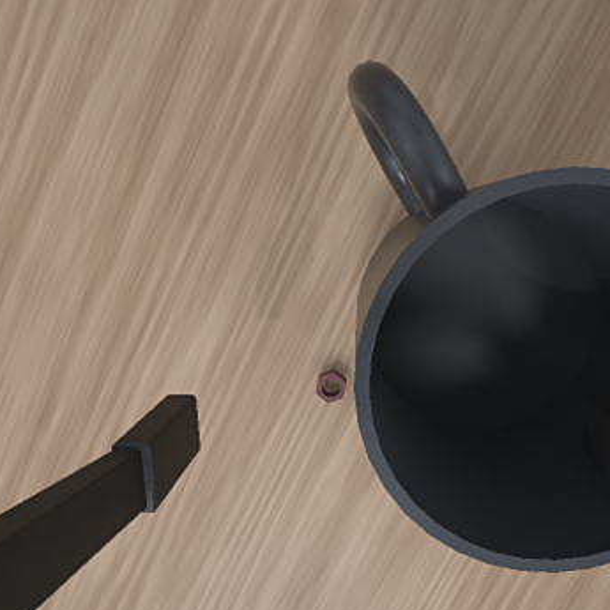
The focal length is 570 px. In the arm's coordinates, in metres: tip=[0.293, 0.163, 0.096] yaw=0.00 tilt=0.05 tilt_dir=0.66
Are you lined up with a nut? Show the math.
Nut: pixel (331, 395)
Going straight down, the gripper lands at: (383, 377)
Error right in the picture ~ -0.018 m
Error up in the picture ~ -0.006 m
Picture right, in the arm's axes = (cos(yaw), sin(yaw)) = (cos(0.00), sin(0.00)) = (1.000, 0.000)
Picture up, in the arm's axes = (-sin(yaw), cos(yaw)) = (0.000, 1.000)
Move = error right * picture right + error up * picture up = -0.018 * (1.000, 0.000) + (-0.006) * (0.000, 1.000) = (-0.018, -0.006) m
Goal = tip + move = (0.293, 0.163) + (-0.018, -0.006) = (0.275, 0.157) m
Distance to move = sqrt((-0.018)**2 + (-0.006)**2) = 0.019 m
Lined up (within 0.02 m)? 0.019 < 0.02, so yes
